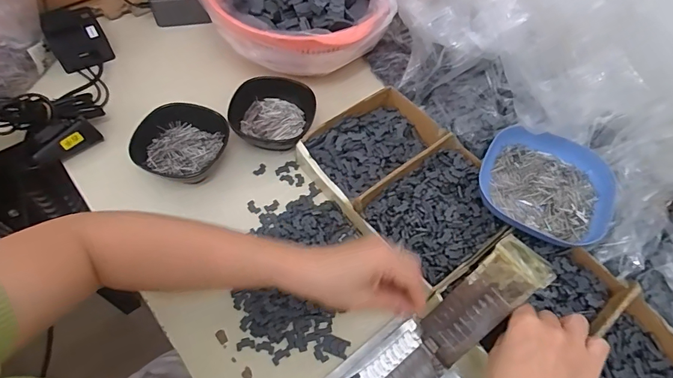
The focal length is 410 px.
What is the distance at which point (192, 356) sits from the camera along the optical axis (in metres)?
0.412

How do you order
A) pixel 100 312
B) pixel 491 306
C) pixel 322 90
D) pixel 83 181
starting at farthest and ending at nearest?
pixel 100 312 > pixel 322 90 > pixel 83 181 > pixel 491 306

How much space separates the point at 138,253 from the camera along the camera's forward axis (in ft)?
1.115

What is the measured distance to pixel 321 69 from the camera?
0.556m

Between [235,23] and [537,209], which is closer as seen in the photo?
[537,209]

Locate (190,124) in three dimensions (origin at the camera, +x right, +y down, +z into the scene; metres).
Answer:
(-0.190, -0.084, 0.535)

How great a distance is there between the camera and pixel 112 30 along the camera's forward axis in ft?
2.170

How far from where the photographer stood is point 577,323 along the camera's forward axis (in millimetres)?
361

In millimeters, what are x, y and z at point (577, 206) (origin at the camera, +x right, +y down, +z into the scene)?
(268, 19, 458)

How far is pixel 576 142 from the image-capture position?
481 mm

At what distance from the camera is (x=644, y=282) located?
456 millimetres

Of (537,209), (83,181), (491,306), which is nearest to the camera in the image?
(491,306)

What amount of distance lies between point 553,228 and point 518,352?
0.176m

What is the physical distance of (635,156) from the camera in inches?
18.88

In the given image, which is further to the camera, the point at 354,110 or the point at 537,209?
the point at 354,110

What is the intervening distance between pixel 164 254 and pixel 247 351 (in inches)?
5.66

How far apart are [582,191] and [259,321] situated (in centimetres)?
38.4

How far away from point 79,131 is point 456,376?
1.698 ft

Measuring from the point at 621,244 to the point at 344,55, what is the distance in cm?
39.3

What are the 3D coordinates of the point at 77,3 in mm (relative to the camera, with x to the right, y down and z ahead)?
(-399, -287, 634)

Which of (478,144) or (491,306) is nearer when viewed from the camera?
(491,306)

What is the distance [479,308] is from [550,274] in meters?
0.070

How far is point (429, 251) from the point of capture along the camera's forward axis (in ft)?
1.477
